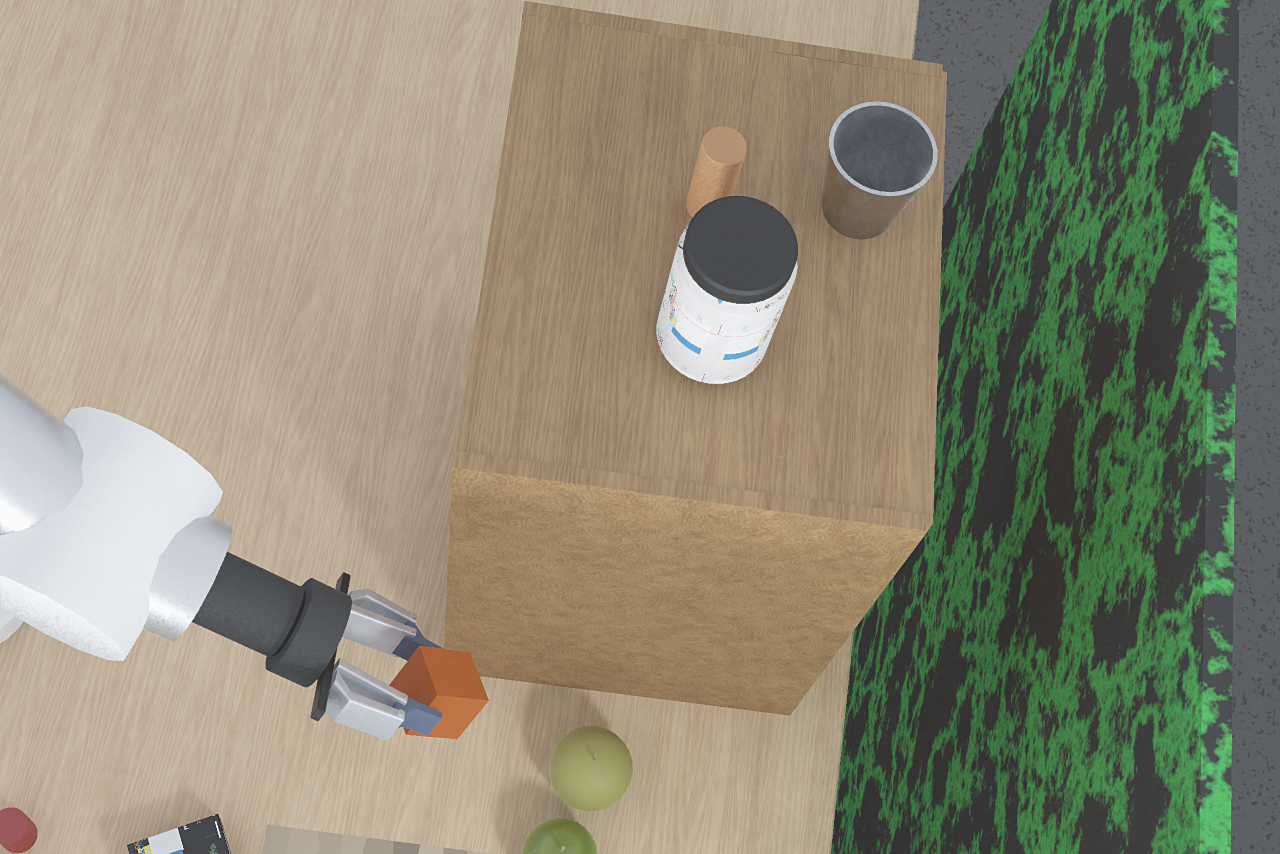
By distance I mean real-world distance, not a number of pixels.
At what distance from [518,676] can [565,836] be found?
6.18 inches

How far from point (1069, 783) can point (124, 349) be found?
36.20 inches

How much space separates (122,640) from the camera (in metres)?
1.055

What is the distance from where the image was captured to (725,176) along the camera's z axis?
1.174 metres

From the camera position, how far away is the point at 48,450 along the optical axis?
1040 millimetres

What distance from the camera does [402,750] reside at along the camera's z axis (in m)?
1.527

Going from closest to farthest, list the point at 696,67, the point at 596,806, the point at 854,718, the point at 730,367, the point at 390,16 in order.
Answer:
1. the point at 730,367
2. the point at 696,67
3. the point at 596,806
4. the point at 390,16
5. the point at 854,718

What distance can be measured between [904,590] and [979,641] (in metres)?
0.393

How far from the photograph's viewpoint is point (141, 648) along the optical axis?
153.7cm

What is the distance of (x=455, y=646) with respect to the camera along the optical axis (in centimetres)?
148.8

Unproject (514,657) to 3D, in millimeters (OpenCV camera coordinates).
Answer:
(-106, 194, 1500)

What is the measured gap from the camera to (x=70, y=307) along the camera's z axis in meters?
1.658

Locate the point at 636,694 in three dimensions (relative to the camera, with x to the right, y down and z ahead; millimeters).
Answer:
(-3, 235, 1566)

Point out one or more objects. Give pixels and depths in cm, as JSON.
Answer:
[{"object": "cup", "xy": [876, 162], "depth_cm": 124.0}, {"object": "cylinder", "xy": [716, 167], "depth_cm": 116.5}]

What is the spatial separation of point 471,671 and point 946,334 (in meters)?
1.130

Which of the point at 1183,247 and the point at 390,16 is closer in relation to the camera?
the point at 1183,247

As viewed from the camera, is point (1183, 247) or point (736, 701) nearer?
point (1183, 247)

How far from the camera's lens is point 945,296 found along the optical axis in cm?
220.5
